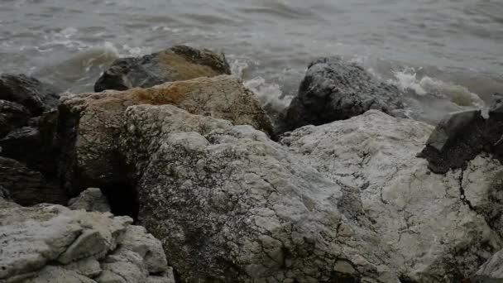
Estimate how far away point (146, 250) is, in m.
3.60
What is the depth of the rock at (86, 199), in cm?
503.1
